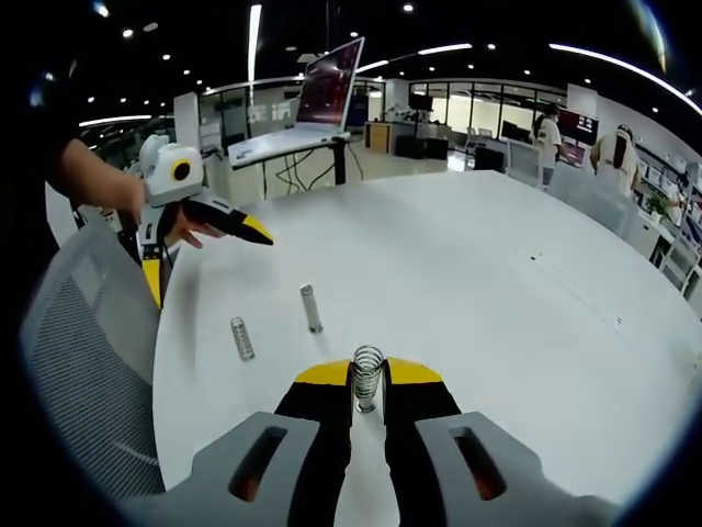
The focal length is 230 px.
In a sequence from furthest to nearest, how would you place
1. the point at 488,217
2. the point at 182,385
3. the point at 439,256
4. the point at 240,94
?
1. the point at 240,94
2. the point at 488,217
3. the point at 439,256
4. the point at 182,385

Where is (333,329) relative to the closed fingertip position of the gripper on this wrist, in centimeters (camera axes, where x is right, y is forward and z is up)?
(-3.2, 11.0, -1.2)

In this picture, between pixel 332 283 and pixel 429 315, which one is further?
pixel 332 283

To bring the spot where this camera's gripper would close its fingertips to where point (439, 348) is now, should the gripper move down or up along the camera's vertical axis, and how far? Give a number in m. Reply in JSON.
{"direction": "down", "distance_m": 0.027}

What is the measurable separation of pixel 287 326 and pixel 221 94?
604.8 centimetres

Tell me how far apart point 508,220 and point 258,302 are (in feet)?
1.747

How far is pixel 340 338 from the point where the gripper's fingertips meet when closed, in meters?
0.105

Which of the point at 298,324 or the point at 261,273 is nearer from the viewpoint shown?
the point at 298,324

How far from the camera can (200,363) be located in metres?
0.185

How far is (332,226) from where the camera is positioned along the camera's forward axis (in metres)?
0.424

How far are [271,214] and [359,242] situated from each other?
0.229m

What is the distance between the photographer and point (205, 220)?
0.779 feet

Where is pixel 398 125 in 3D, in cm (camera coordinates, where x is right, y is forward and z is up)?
(80.3, 429.6, 281.6)

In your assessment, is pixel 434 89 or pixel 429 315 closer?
pixel 429 315

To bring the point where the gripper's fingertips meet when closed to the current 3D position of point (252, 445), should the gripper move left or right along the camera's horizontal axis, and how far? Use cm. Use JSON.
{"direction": "left", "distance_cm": 3.3}

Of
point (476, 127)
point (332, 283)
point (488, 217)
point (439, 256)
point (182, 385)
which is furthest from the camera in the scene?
point (476, 127)

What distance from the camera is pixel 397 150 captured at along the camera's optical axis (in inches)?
178.53

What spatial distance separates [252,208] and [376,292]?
40.6 centimetres

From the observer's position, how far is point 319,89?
1.612ft

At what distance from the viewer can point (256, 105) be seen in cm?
411.1

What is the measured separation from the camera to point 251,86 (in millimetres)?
3847

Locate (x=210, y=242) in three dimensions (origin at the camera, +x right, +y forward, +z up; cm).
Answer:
(-29.5, 38.8, 3.4)

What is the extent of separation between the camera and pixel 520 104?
3600 millimetres

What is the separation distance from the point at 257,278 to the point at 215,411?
19.2cm

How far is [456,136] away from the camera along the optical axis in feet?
15.335

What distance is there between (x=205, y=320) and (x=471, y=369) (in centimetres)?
30.3

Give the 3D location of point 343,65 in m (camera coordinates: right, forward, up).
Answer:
(-0.037, 0.387, 0.434)
